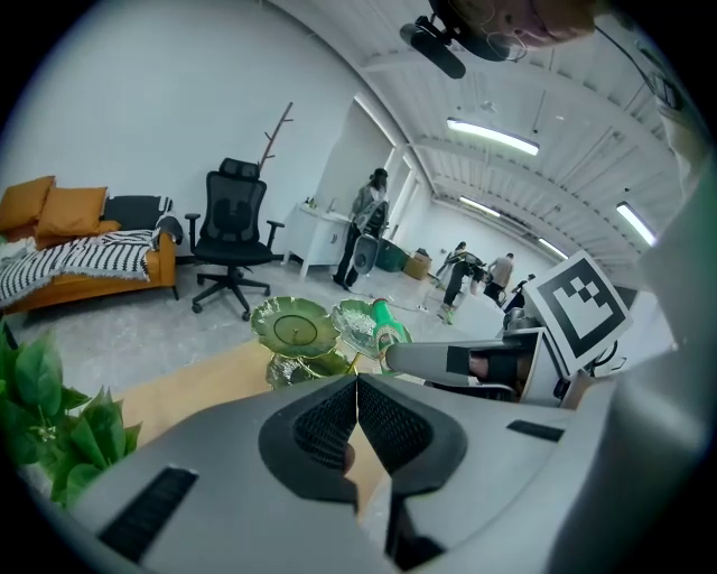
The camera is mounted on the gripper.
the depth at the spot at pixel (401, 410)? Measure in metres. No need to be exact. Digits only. 0.07
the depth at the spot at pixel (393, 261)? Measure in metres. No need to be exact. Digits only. 3.68
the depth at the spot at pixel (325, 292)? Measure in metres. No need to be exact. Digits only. 1.93
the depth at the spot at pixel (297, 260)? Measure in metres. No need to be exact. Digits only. 2.38
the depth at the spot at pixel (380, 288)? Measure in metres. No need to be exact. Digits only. 2.69
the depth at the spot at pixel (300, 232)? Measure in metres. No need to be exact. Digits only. 1.96
